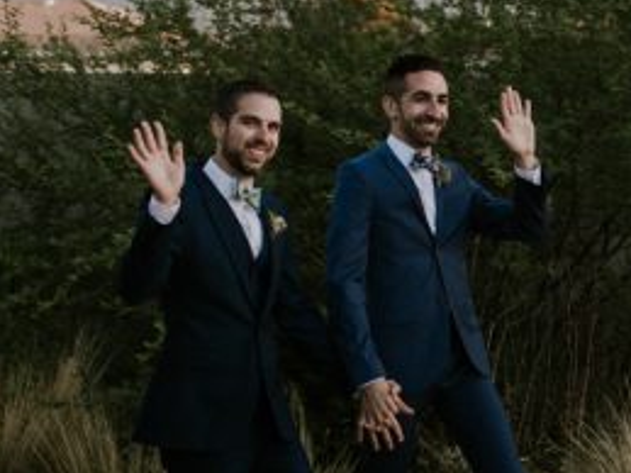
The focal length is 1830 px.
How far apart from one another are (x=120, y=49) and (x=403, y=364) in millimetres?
5048

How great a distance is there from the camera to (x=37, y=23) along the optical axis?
151 ft

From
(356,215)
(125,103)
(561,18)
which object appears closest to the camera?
(356,215)

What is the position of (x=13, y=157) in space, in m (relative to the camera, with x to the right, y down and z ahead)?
(-1.67, -0.44, 10.21)

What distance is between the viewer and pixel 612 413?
296 inches

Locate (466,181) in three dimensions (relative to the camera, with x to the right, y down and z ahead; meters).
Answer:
(0.48, -0.17, 5.82)

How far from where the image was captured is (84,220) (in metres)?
9.75

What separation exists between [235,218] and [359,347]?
0.57m

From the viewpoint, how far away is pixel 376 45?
351 inches

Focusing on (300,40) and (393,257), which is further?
(300,40)

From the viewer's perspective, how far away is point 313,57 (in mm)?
9193

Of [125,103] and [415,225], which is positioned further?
[125,103]

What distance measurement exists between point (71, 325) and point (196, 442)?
4.77m

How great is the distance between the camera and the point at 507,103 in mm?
5617

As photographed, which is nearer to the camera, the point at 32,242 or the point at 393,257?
the point at 393,257

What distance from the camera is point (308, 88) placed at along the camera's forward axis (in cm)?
880

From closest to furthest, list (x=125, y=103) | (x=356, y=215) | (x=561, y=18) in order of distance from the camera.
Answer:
(x=356, y=215) < (x=561, y=18) < (x=125, y=103)

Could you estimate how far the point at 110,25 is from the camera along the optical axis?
388 inches

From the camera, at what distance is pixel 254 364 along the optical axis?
505 cm

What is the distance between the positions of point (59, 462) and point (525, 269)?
2258 mm

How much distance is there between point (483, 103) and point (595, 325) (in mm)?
1145

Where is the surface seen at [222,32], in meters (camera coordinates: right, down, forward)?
(-0.48, -1.05, 9.47)

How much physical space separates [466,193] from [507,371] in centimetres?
242
